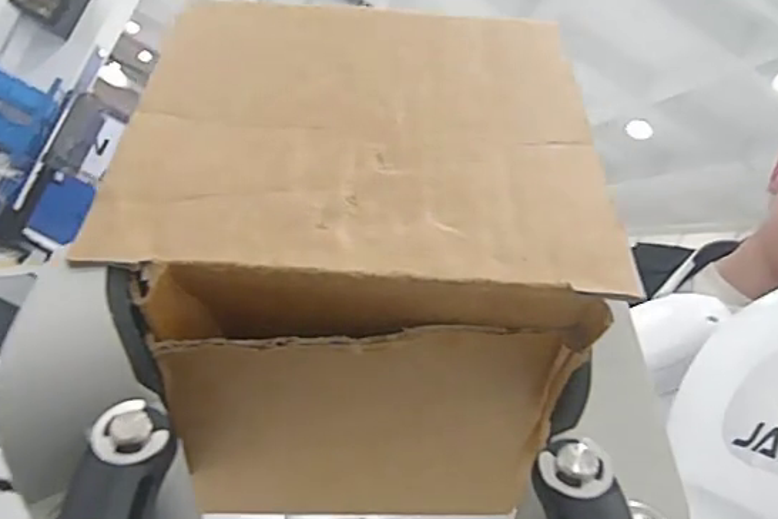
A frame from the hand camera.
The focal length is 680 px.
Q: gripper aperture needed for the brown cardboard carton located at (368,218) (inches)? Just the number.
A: 3.3
